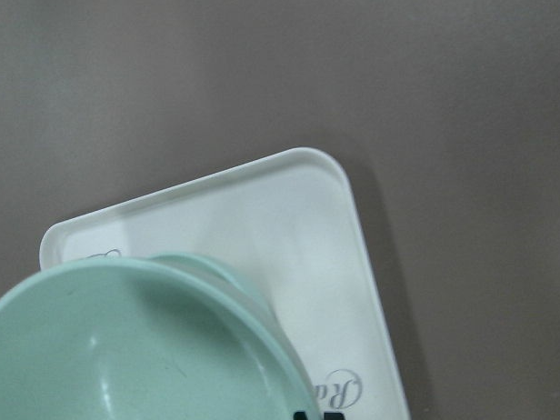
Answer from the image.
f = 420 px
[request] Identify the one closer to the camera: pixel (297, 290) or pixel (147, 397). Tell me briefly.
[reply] Going with pixel (147, 397).
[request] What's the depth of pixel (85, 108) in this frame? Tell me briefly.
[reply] The camera is 38.5 cm from pixel (85, 108).
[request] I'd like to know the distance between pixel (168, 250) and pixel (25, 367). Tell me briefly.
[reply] Somewhere around 15.6 cm.
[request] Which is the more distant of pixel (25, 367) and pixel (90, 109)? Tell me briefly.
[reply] It's pixel (90, 109).
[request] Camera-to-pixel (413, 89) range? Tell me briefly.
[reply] I'd say 26.8 cm.
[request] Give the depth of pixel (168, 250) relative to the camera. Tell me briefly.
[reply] Roughly 34.8 cm.
